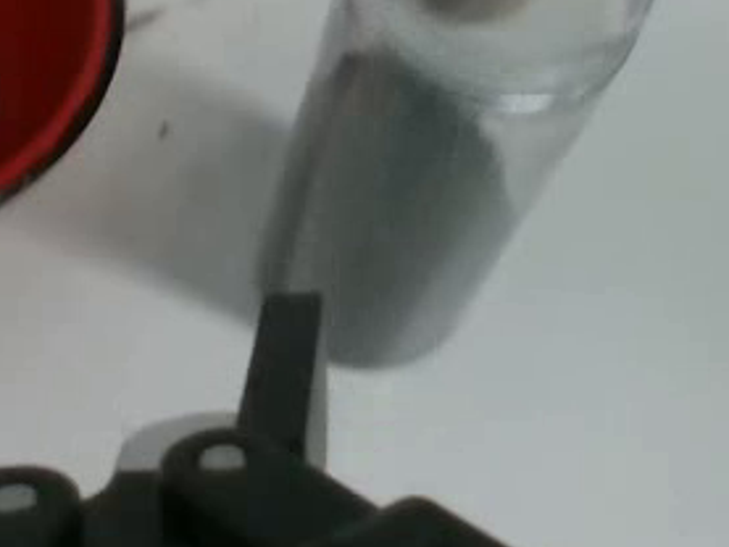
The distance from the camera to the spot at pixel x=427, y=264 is 39.8cm.
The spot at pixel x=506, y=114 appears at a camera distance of 32.6cm.
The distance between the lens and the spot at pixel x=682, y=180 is 51.1cm.
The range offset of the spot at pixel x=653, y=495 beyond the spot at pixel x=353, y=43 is 13.3cm.
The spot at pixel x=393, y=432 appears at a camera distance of 45.9cm.
